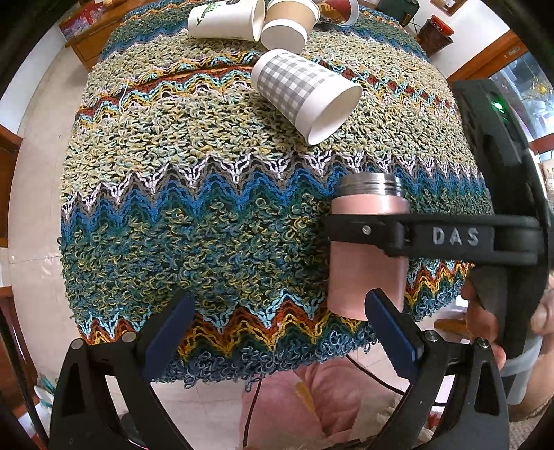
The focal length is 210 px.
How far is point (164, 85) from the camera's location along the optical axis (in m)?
0.178

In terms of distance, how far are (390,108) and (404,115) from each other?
0.024 metres

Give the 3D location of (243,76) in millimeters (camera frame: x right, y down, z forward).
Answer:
(-39, -177, 194)

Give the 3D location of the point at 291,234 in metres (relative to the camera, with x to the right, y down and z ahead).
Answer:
(0.012, 0.002, 0.187)

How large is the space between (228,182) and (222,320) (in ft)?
0.402

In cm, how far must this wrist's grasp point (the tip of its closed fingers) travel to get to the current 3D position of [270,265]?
5.2

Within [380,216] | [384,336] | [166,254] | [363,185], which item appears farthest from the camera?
[166,254]

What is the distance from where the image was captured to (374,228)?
110mm

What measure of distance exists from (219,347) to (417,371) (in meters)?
0.166

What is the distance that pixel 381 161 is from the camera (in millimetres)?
211

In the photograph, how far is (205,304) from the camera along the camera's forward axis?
0.171 metres

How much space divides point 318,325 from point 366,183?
0.437 feet

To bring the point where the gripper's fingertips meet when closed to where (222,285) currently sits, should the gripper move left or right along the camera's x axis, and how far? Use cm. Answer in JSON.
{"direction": "left", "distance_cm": 4.7}

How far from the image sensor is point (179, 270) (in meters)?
0.170

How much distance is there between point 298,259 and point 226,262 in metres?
0.062

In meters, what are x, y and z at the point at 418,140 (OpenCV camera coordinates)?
(0.191, -0.123, 0.223)

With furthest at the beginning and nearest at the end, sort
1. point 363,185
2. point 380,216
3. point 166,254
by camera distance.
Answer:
point 166,254, point 363,185, point 380,216

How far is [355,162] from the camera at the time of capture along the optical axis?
0.205 meters

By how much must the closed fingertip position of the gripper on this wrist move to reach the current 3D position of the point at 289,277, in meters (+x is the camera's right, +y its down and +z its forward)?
(0.011, 0.005, 0.051)

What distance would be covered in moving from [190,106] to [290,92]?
10.8 cm

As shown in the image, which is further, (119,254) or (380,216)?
(119,254)

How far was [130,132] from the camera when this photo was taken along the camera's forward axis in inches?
6.50

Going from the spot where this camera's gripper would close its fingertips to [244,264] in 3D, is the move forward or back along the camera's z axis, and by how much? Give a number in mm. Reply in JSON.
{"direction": "forward", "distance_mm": 49}

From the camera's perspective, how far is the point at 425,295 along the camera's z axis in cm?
20.8

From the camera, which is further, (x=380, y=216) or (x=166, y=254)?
(x=166, y=254)

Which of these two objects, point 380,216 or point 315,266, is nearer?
point 380,216

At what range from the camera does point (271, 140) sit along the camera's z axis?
19.3 cm
